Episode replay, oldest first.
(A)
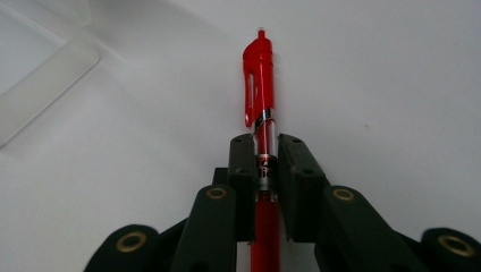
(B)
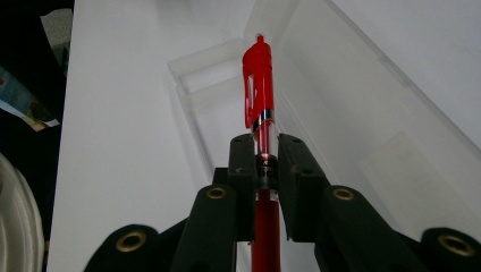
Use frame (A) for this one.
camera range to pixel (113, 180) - 113 millimeters
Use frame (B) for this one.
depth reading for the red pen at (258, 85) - 105 millimeters
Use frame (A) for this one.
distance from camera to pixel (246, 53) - 123 millimeters
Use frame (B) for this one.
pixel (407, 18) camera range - 245 millimeters
